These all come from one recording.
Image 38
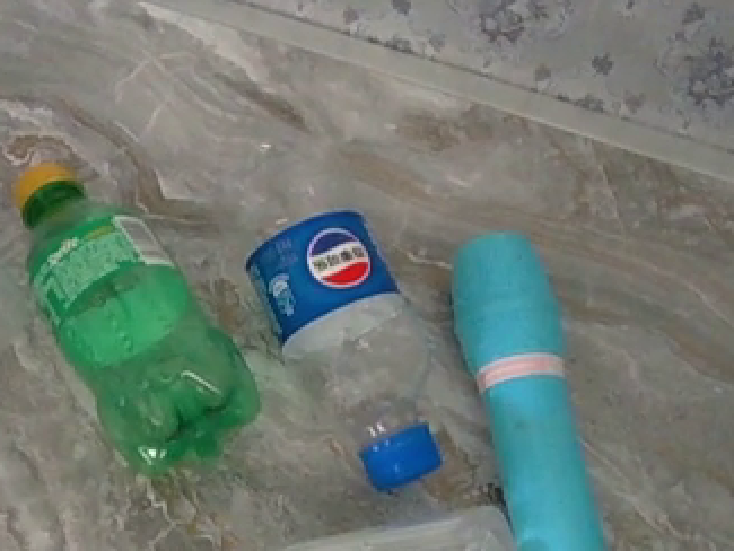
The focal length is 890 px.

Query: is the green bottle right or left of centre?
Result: left
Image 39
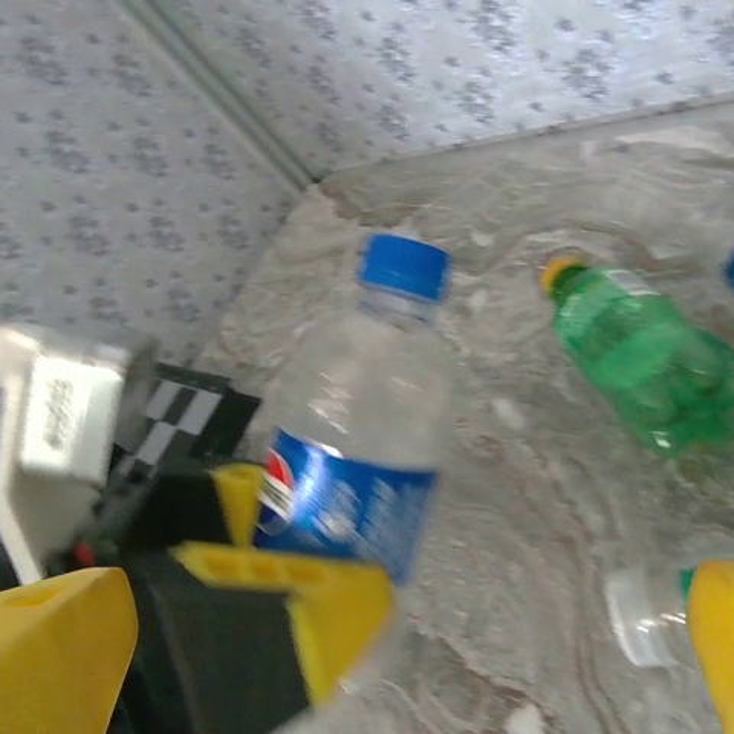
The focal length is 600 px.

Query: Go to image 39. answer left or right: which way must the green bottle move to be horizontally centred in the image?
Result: left
